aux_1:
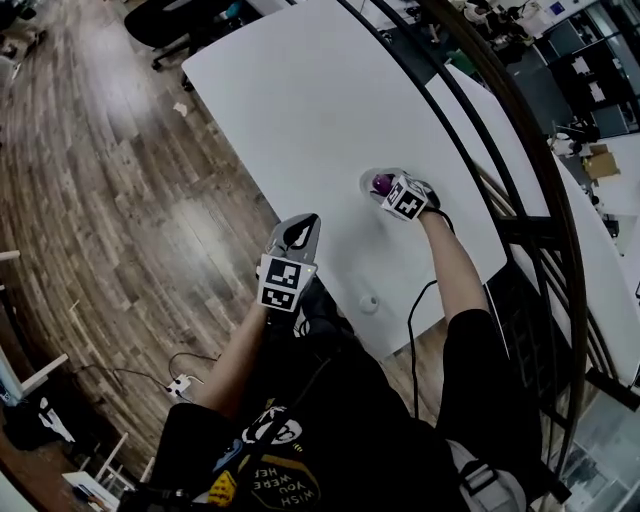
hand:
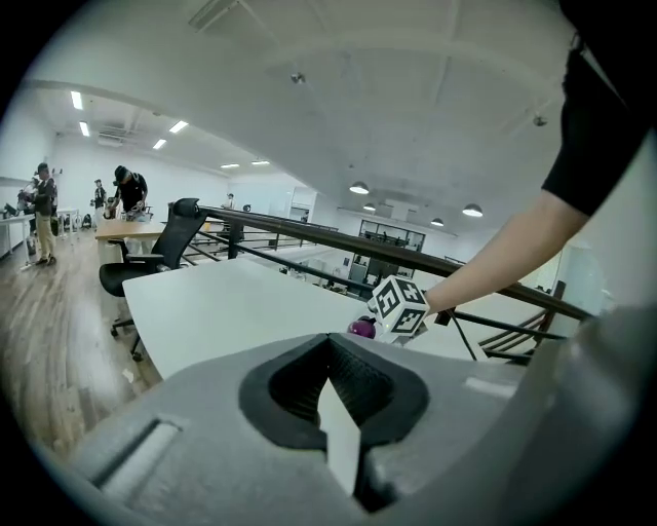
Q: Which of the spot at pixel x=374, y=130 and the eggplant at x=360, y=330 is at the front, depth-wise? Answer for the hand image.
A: the eggplant at x=360, y=330
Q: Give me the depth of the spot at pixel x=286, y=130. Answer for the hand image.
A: approximately 249 centimeters
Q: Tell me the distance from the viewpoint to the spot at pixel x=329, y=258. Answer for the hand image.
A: approximately 855 centimeters
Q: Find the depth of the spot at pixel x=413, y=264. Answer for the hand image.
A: approximately 69 centimeters
